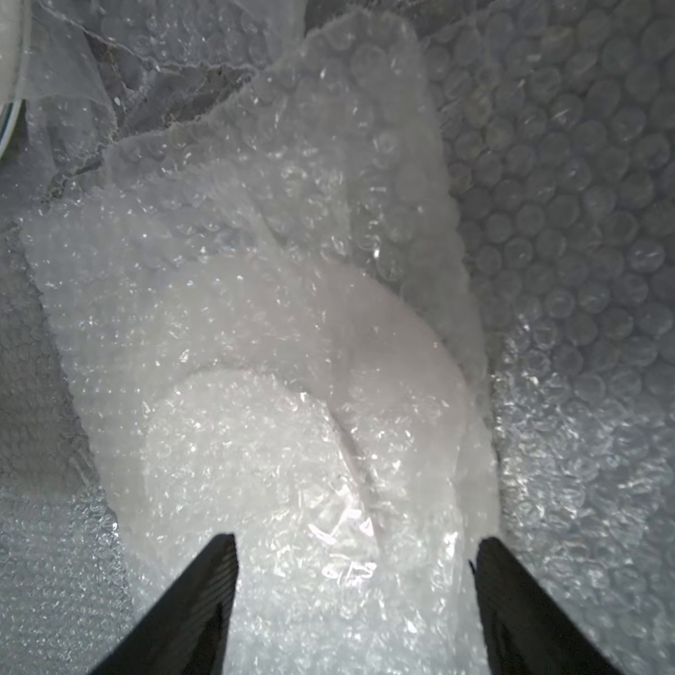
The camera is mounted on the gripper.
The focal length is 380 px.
[request] Left/right offset of the large bubble wrap sheet seen at 247,265 with respect to the end effector (millimeters)?
[reply] 46 millimetres left
[request] gripper cam: up or down to line up with the large bubble wrap sheet seen at 247,265?
[reply] up
